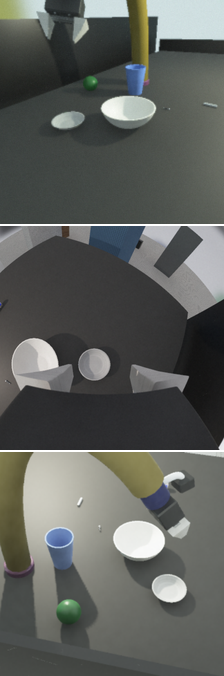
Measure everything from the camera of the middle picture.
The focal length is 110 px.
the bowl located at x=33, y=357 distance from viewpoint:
286 millimeters.
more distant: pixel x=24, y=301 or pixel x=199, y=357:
Pixel x=199, y=357.
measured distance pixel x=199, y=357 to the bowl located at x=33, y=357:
652 millimeters.
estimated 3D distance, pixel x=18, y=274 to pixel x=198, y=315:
1035 millimeters.
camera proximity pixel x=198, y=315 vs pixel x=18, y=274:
Pixel x=18, y=274.
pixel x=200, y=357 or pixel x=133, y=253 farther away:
Pixel x=133, y=253.
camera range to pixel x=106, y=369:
334 millimeters.
